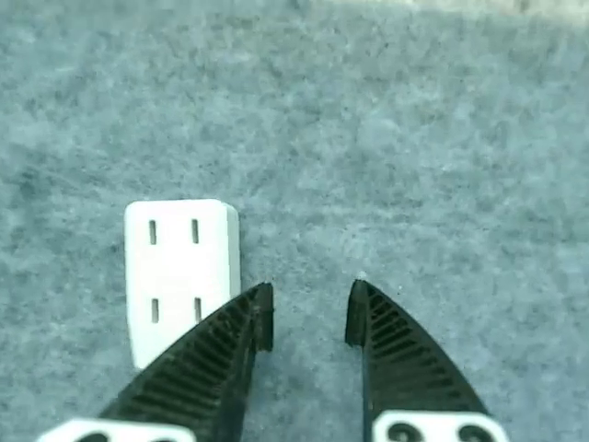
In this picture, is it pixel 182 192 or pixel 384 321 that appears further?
pixel 182 192

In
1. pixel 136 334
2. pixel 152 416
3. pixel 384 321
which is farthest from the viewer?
pixel 136 334

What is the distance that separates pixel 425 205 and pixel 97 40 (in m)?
0.122

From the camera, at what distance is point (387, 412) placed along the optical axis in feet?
0.259

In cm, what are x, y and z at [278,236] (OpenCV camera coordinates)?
(-0.9, 0.5, 13.7)

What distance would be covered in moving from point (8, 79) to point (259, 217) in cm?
9.5

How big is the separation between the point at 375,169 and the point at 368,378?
7.1cm

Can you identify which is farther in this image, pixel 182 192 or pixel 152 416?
pixel 182 192

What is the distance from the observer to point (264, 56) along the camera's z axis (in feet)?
0.452

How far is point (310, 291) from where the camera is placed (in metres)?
0.137

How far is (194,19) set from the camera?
138 mm

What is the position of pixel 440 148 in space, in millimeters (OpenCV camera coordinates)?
(44, -24, 138)

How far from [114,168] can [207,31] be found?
0.180 ft

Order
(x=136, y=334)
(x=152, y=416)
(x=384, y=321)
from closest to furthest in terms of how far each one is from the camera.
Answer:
(x=152, y=416) < (x=384, y=321) < (x=136, y=334)

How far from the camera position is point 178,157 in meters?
0.138

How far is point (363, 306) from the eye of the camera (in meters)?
0.113

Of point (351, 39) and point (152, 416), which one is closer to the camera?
point (152, 416)

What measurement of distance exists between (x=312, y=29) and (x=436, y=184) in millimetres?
66

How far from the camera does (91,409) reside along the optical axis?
137 mm

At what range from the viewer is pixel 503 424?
13.7 centimetres

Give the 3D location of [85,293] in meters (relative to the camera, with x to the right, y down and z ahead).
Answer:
(-0.073, 0.024, 0.138)

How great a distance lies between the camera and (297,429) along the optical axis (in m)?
0.137
